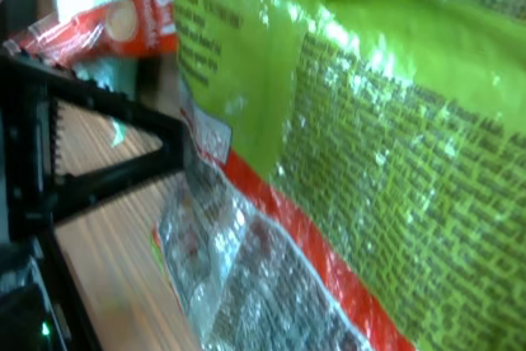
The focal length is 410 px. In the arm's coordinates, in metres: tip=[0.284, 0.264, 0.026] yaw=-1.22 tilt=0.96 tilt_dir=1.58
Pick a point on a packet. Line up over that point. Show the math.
Packet: at (126, 28)
Where the gripper would land: (343, 266)
Gap right in the image ≈ -0.091 m
Gap up in the image ≈ 0.074 m
Image right, in the arm's axes = (cos(yaw), sin(yaw)) = (cos(-1.22), sin(-1.22)) = (0.344, -0.939)
Image up, in the arm's axes = (-sin(yaw), cos(yaw)) = (0.939, 0.344)
Move = gap right × image right + gap up × image up = -0.091 × (0.344, -0.939) + 0.074 × (0.939, 0.344) = (0.038, 0.111) m
New position = tip + move = (0.284, 0.264) + (0.038, 0.111) = (0.322, 0.375) m
Distance to move = √(0.038² + 0.111²) = 0.117 m
Lined up already (within 0.02 m)? 0.117 ≥ 0.02, so no
